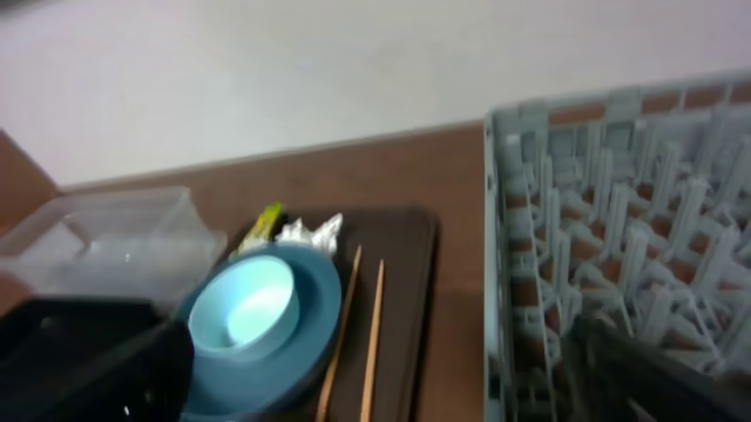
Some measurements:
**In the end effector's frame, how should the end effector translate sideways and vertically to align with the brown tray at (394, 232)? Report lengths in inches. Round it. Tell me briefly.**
You'd move 1 inch right and 6 inches down.

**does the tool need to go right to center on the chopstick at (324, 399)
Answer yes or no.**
No.

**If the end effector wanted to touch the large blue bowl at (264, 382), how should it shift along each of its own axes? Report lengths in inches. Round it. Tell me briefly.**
You'd move 4 inches left, 9 inches down and 8 inches forward.

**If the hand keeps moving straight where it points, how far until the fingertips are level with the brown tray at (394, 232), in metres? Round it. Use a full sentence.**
In the pointing direction, the distance still to close between the jaws and the brown tray at (394, 232) is 0.36 metres.

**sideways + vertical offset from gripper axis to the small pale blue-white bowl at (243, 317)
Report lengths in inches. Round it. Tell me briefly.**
You'd move 6 inches left and 9 inches down.

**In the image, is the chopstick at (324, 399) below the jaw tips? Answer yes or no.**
Yes.

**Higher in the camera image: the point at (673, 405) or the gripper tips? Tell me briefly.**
The gripper tips are higher in the camera image.

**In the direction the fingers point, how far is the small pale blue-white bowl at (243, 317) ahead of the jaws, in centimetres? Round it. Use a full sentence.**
The along-axis distance from the fingertips to the small pale blue-white bowl at (243, 317) works out to 27 centimetres.

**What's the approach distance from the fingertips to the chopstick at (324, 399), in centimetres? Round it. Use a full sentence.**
The approach depth from the fingertips to the chopstick at (324, 399) is about 17 centimetres.

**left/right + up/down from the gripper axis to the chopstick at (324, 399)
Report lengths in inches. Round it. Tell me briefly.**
It's 2 inches left and 9 inches down.

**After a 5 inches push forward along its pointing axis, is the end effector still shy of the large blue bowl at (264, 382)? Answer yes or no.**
Yes.

